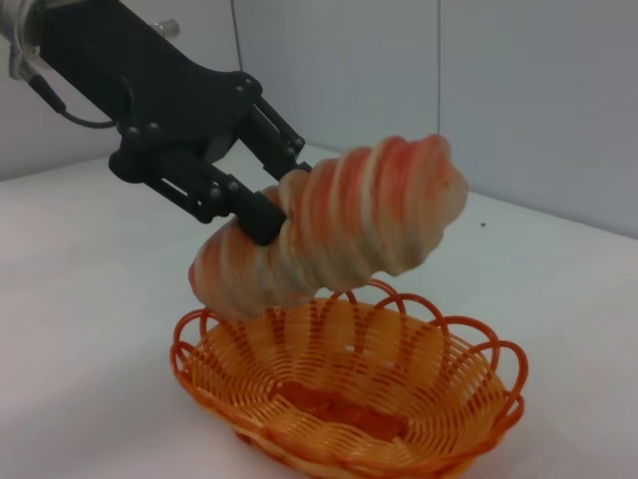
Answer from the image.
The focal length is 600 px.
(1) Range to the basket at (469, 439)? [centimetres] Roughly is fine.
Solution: The depth is 27 cm.
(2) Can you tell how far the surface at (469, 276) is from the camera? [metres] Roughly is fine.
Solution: Somewhere near 0.44 m.
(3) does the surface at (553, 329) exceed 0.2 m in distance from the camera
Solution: yes
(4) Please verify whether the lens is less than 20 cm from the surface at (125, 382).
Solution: no
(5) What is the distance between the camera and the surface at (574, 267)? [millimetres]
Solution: The depth is 443 mm.
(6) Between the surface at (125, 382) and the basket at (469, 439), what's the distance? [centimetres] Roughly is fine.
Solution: I'd say 20 cm.
